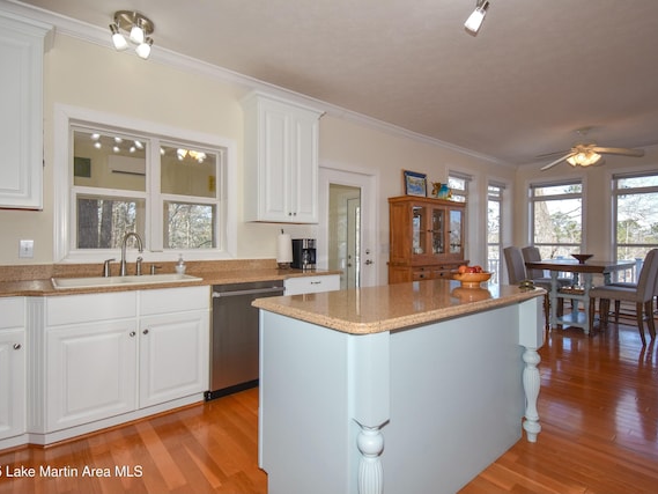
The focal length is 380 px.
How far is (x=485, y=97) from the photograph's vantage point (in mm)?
3724

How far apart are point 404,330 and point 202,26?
2367mm

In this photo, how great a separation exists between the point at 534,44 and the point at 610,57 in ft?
2.23

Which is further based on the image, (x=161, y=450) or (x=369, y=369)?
(x=161, y=450)

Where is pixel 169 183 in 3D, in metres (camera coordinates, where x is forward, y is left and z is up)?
(3.09, 1.31, 0.52)

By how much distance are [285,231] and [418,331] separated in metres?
2.38

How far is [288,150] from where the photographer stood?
3.33m

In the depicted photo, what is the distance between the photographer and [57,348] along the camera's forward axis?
208 centimetres

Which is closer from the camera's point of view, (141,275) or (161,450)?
(161,450)

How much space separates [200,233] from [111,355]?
1.29 metres

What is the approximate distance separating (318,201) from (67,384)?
2.53 m

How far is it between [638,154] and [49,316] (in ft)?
17.2

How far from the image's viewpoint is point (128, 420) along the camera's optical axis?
7.68 ft

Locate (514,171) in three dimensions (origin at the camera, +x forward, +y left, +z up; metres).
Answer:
(6.81, -3.35, 1.36)

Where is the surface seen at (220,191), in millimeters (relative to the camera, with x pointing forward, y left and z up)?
(3363, 970, 495)

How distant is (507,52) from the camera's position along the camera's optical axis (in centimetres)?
283

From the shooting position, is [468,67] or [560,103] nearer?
[468,67]

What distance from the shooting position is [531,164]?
6674 mm

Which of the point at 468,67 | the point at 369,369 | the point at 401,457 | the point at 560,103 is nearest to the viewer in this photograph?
the point at 369,369

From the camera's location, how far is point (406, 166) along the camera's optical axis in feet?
16.1

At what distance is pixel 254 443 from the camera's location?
2.13m

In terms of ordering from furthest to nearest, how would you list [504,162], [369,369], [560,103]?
[504,162]
[560,103]
[369,369]

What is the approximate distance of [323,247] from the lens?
13.3ft
